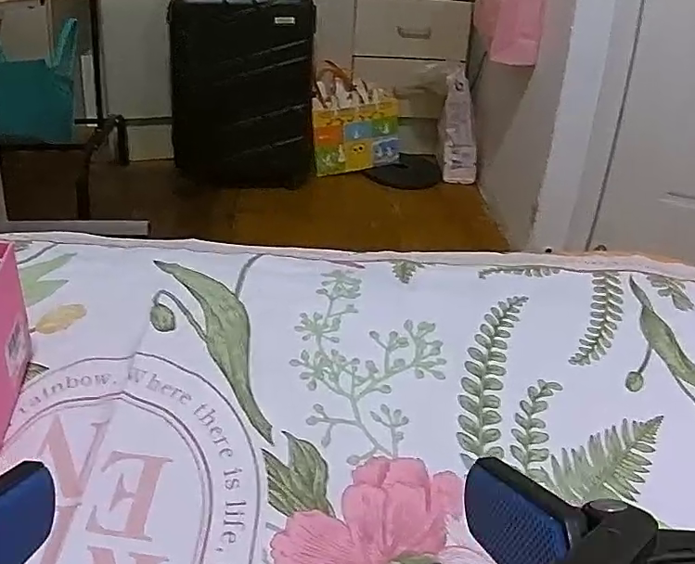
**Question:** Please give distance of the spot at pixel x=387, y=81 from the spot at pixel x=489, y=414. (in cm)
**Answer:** 158.2 cm

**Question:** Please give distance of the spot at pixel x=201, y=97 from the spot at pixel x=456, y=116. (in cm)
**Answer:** 71.2 cm

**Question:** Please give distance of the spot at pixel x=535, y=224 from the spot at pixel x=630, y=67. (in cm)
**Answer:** 42.0 cm

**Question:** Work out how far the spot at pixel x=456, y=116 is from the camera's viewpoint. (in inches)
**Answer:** 75.0 in

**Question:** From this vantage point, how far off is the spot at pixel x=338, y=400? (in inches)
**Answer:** 20.3 in

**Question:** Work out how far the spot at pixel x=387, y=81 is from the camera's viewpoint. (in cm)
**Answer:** 194.2 cm

